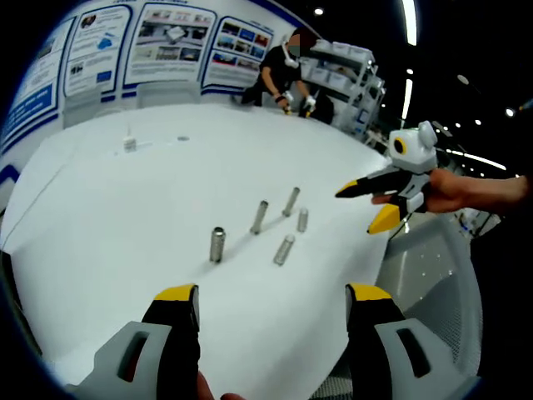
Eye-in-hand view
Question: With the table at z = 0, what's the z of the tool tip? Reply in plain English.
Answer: I'd estimate 0.089 meters.

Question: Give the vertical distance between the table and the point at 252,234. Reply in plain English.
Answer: Its height is 0.000 meters.

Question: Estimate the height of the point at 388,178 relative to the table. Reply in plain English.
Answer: Its height is 0.142 meters.

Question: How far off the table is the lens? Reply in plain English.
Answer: The camera is at 0.201 meters.

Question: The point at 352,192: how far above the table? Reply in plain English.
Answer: It's 0.085 meters up.

